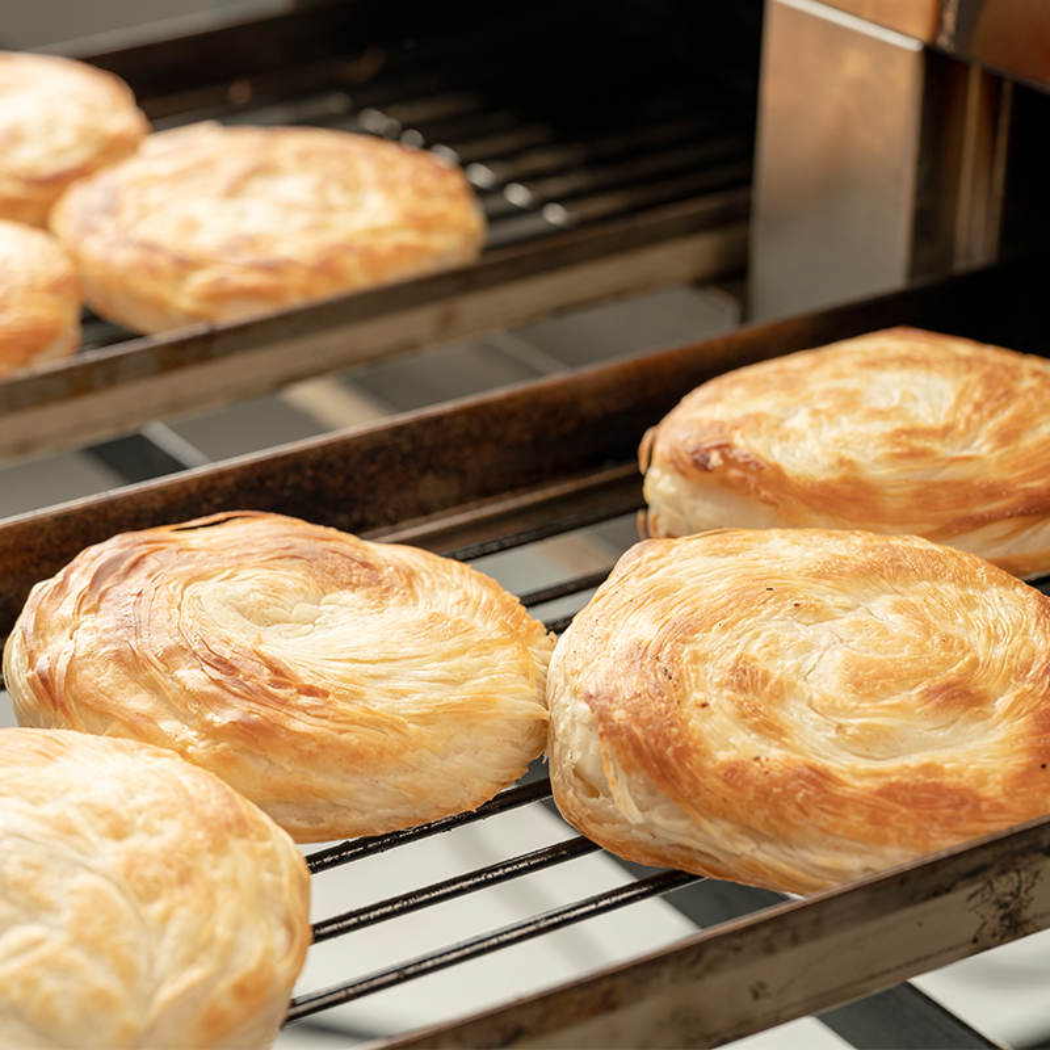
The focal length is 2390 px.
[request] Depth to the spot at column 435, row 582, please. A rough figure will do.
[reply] about 0.50 metres
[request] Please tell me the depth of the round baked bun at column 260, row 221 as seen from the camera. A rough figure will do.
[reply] about 0.66 metres
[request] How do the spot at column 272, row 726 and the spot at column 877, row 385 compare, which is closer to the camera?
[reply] the spot at column 272, row 726
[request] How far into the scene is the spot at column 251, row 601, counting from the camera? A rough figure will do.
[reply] about 0.49 metres
